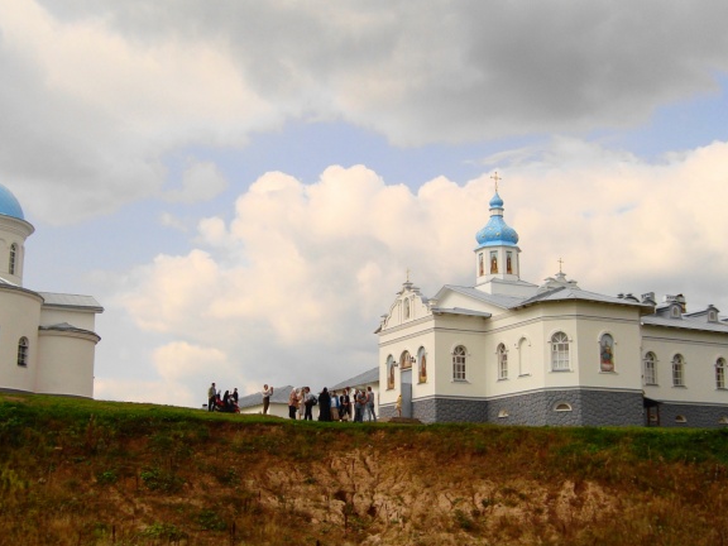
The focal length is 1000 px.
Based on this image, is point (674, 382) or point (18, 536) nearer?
point (18, 536)

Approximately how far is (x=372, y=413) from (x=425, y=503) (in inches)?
439

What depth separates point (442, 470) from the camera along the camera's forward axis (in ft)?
83.6

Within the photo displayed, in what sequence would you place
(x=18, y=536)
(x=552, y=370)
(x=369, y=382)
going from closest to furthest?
(x=18, y=536), (x=552, y=370), (x=369, y=382)

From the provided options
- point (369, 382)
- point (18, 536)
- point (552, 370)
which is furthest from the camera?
point (369, 382)

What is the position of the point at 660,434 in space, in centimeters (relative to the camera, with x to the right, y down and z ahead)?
(829, 451, 2787)

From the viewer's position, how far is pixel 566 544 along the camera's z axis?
22.2m

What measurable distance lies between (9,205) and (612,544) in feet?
99.2

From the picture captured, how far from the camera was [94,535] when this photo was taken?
65.2 ft

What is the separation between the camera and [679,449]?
2693 cm

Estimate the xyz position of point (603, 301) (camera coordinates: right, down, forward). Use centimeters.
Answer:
(906, 108, 3776)

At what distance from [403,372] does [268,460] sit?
1690 cm

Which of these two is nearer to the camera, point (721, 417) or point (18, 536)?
point (18, 536)

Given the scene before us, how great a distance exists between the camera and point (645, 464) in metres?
25.9

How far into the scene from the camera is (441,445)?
26689 millimetres

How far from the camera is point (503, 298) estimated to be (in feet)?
138

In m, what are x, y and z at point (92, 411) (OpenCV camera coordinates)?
(-6.98, 3.56, 25.53)

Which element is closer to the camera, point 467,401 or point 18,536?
point 18,536

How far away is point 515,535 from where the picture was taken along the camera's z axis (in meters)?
22.7

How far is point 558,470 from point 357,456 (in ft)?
17.0

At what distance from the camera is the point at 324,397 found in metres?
31.9

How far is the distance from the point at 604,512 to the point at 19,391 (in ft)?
76.4

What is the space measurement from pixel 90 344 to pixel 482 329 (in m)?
16.1
